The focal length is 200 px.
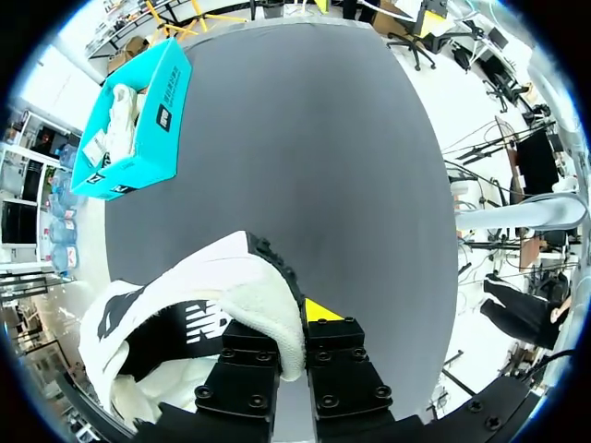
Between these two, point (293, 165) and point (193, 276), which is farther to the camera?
point (293, 165)

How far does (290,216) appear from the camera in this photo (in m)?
0.383

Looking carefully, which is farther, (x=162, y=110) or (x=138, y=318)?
(x=162, y=110)

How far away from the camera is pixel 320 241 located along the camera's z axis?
1.251 feet

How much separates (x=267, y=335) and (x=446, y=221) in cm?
51.3

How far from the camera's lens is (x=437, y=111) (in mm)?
1209

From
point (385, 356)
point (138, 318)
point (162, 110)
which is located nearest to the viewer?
point (138, 318)

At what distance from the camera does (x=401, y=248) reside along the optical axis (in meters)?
0.383

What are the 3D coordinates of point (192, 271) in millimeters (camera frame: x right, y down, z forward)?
(-56, 25, 95)

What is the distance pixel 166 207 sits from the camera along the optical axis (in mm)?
380

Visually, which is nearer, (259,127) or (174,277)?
(174,277)

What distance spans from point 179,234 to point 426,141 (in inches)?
25.71

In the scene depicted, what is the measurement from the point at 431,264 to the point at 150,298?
1.687 feet

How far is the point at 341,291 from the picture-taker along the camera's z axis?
37.7 centimetres

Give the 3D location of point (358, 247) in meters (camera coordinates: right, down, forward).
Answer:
(0.132, 0.044, 0.382)

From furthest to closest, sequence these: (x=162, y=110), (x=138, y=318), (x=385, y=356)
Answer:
1. (x=385, y=356)
2. (x=162, y=110)
3. (x=138, y=318)

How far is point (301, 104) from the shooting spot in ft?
1.302

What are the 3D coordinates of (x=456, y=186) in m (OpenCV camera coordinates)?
(0.972, -0.235, 0.848)

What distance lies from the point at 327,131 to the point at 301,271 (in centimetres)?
30.7

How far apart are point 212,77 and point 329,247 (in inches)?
22.00

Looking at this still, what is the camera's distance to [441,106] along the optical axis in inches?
47.83

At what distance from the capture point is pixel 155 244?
37.5 centimetres

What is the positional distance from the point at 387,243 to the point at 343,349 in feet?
1.181
